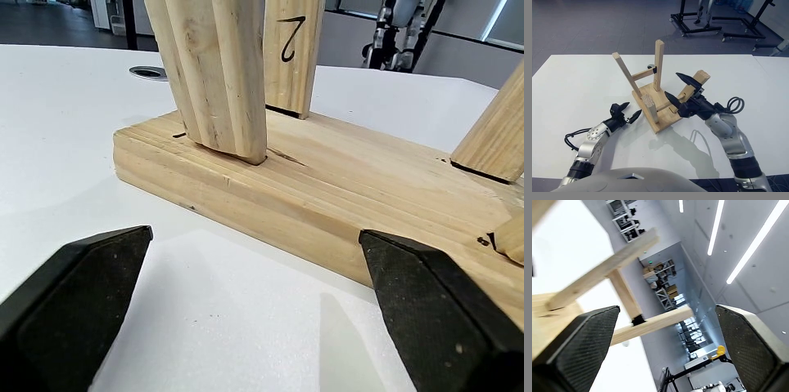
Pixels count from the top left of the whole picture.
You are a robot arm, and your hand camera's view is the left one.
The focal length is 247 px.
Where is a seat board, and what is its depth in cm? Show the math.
Position in the image: (270, 212)
Edges: (118, 130), (491, 245)
Size in the image = √((491 − 118)² + (245 − 130)²) = 390 px
Real size ≈ 20.5 cm
Distance from the camera = focal length × real size ÷ size in the image = 247 × 20.5 ÷ 390 = 13.0 cm
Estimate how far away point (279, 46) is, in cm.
20.4
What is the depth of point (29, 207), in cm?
13.0
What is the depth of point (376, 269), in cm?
8.7
